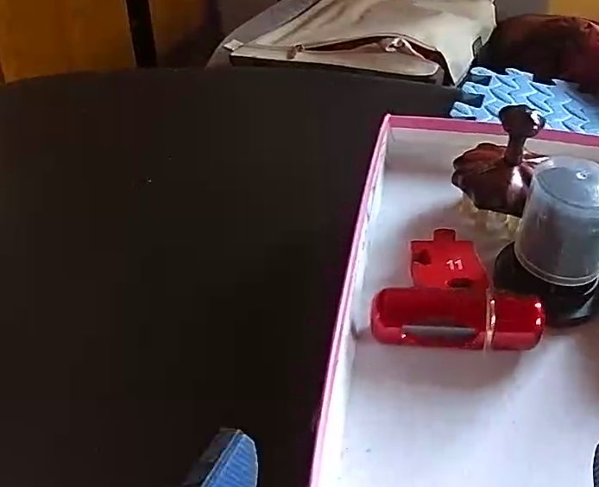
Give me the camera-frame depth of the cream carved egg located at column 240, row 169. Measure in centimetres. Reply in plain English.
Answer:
I can't spot any cream carved egg.
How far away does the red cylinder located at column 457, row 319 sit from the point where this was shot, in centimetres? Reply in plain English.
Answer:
It's 20.6 cm away.
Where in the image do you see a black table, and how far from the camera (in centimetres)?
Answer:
column 39, row 250, 34.6 cm
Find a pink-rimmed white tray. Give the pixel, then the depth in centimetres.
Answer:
column 341, row 345, 19.5 cm
